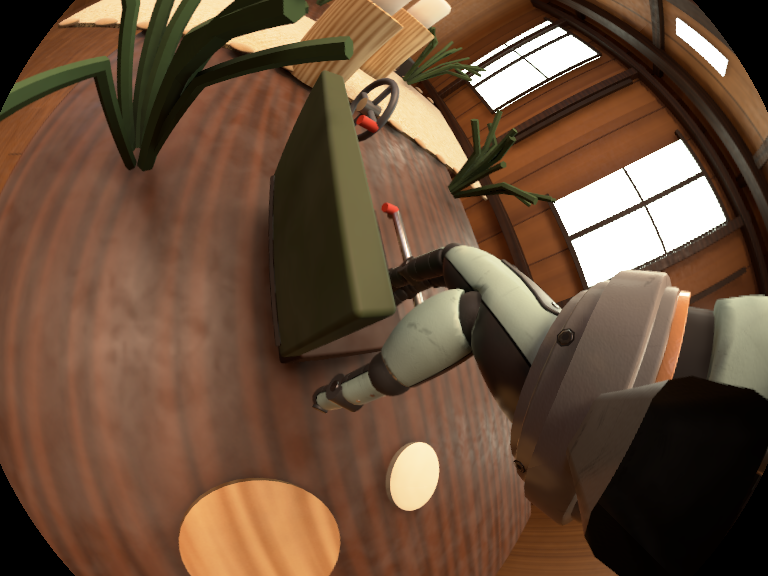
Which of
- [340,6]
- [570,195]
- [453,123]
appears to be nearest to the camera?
[340,6]

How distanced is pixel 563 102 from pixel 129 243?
10.315 ft

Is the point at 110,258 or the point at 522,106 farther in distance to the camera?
the point at 522,106

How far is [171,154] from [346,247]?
282mm

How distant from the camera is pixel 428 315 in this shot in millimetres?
79

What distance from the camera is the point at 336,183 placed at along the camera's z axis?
0.097 meters

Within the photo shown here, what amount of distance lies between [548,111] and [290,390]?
3.031 m

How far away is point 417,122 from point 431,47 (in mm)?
458

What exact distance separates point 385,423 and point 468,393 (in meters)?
0.217

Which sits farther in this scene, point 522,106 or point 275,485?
point 522,106

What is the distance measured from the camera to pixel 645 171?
3.922ft

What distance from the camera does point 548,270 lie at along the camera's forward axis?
2.005 meters

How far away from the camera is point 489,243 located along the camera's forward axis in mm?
2450

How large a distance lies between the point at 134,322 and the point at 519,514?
889mm

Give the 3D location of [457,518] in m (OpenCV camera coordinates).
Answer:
(0.124, 0.389, 0.292)

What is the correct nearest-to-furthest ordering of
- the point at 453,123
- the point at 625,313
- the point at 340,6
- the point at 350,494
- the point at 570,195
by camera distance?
1. the point at 625,313
2. the point at 350,494
3. the point at 340,6
4. the point at 570,195
5. the point at 453,123

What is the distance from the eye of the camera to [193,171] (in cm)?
20.6

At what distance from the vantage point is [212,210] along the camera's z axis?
216 millimetres

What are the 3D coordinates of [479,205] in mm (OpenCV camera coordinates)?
(1039, -898, 2539)

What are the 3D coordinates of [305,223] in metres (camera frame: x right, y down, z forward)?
(-0.041, -0.033, 0.125)

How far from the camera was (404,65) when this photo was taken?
1.817 m

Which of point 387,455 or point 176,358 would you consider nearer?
point 176,358

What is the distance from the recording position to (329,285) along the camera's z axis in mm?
98
